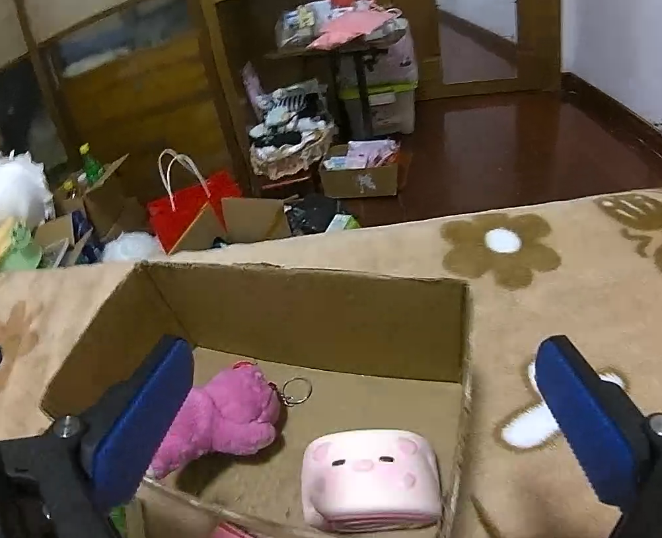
> Which object has the greater depth, the surface at (621, 289) or the surface at (206, 85)? Reply in plain English.
For the surface at (621, 289) versus the surface at (206, 85), the deeper object is the surface at (206, 85).
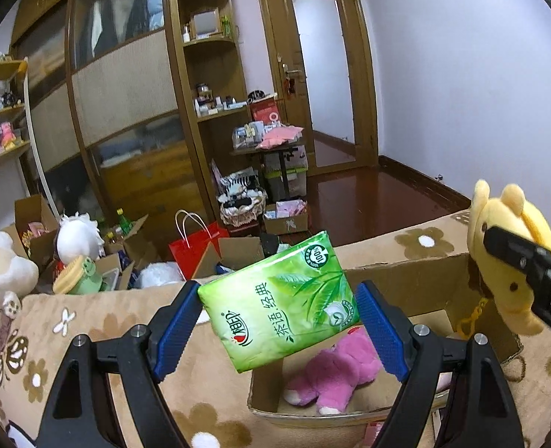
> Which object has the greater depth, the surface at (320, 136) or the surface at (126, 164)? Reply in plain English.
For the surface at (320, 136) versus the surface at (126, 164), the deeper object is the surface at (320, 136).
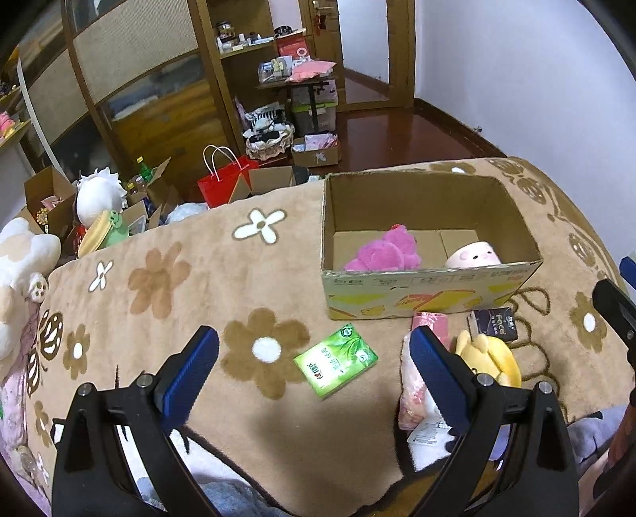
> Which object has the greater depth, the surface at (459, 370) or the surface at (465, 88)? Reply in plain English.
For the surface at (459, 370) versus the surface at (465, 88), the deeper object is the surface at (465, 88).
